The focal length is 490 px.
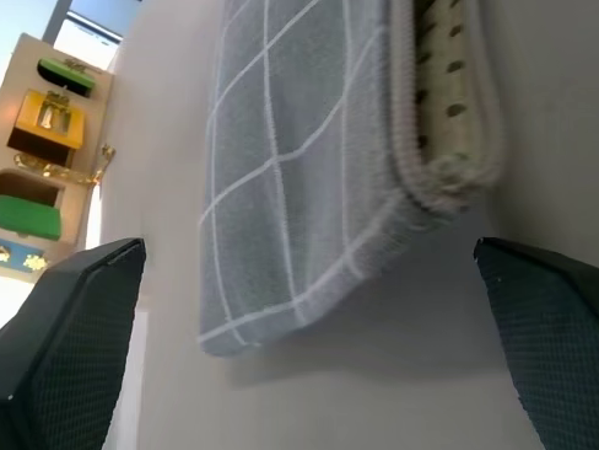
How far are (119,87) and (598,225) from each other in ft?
2.253

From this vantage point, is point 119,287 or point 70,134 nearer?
point 119,287

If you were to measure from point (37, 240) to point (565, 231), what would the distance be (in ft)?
1.882

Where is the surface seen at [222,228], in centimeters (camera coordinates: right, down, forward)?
(-2.8, 0.1, 17.8)

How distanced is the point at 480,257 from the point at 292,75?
9.1cm

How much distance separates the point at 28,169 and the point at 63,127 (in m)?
0.080

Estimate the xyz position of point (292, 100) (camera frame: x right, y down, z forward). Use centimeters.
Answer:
(-0.2, -4.0, 15.4)

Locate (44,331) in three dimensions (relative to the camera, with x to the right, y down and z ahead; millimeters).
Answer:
(-33, 14, 60)

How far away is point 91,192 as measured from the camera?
604 millimetres

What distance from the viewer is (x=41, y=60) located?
0.651 meters

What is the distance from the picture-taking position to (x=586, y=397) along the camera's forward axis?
72 millimetres

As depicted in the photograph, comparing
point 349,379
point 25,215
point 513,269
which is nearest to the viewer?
point 513,269

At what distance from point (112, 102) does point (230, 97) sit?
1.860 feet

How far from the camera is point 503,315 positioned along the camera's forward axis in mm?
93

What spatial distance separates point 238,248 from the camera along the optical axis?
16.8 centimetres

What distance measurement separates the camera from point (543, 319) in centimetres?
8.2

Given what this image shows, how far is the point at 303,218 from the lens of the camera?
136 mm

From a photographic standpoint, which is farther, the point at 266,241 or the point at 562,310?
the point at 266,241

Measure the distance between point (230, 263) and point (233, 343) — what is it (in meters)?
0.028

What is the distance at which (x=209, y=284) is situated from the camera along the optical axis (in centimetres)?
18.0

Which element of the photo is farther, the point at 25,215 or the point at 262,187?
the point at 25,215

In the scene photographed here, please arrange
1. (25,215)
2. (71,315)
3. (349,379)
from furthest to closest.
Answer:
(25,215), (349,379), (71,315)

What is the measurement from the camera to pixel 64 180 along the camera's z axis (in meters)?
0.593
